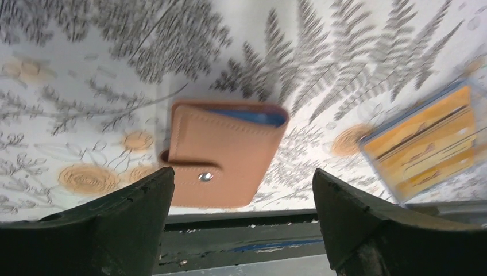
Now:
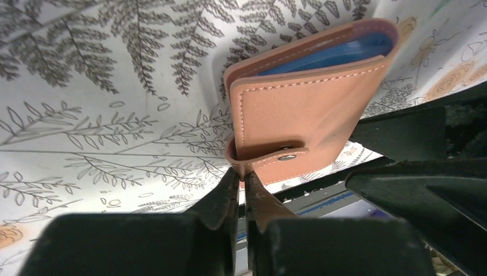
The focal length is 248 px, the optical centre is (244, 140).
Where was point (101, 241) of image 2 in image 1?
on the gripper
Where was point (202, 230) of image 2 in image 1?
on the gripper
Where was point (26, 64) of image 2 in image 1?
[241, 86]
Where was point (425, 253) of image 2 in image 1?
on the gripper
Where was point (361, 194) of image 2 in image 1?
moved
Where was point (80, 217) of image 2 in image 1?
on the gripper
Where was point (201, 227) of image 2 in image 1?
on the gripper
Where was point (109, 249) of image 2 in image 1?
on the gripper
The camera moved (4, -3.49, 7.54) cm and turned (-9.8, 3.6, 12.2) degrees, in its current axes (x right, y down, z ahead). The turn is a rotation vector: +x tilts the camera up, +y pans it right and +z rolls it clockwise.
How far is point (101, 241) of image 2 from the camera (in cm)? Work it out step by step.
In image 1: it moves with the camera, so can't triangulate
Depth ≈ 3.1 cm
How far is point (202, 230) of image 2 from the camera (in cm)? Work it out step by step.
In image 1: it moves with the camera, so can't triangulate
Depth ≈ 4.0 cm
